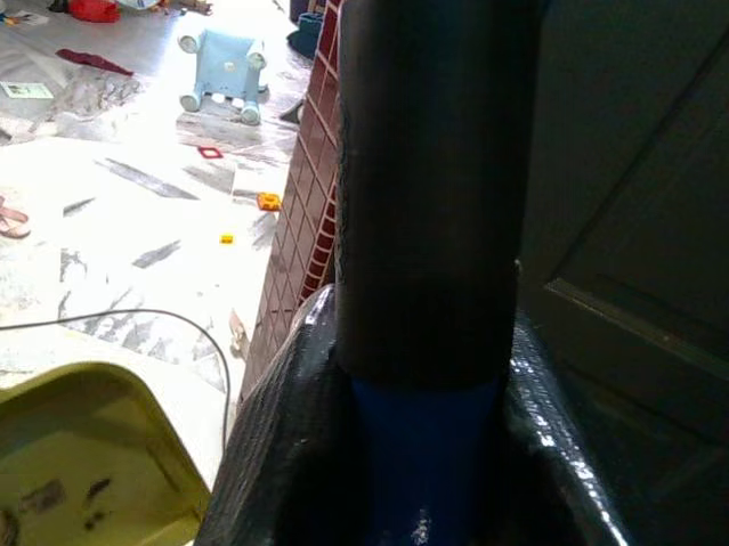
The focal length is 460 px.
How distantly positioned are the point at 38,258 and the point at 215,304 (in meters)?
0.411

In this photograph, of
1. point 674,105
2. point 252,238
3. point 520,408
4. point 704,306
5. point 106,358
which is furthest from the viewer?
point 252,238

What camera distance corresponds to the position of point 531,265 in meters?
0.455

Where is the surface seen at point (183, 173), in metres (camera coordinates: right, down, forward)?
(-0.589, -0.322, 1.500)

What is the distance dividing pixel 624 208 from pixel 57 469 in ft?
1.844

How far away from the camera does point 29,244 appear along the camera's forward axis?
109.0 centimetres

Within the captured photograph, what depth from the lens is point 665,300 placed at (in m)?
0.423

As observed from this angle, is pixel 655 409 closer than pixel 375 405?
No

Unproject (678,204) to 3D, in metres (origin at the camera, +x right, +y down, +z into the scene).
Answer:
(0.258, -0.056, 0.380)

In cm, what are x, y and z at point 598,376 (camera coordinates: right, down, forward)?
(24.5, 10.9, 48.5)

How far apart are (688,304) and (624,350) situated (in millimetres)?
73

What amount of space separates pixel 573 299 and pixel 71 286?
1038 millimetres

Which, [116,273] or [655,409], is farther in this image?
[116,273]

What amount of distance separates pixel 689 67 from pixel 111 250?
119.7 centimetres

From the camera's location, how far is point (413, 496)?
62mm

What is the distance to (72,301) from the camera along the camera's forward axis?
1.008 metres

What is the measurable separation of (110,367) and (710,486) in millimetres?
631

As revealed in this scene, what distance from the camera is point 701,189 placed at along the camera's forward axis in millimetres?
370

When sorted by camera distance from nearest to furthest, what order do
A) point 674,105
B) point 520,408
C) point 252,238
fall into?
point 520,408, point 674,105, point 252,238

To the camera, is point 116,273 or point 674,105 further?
point 116,273

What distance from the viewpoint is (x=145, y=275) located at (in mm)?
1124

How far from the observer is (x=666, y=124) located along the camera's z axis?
1.161 feet

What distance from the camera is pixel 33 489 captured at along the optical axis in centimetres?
42.4
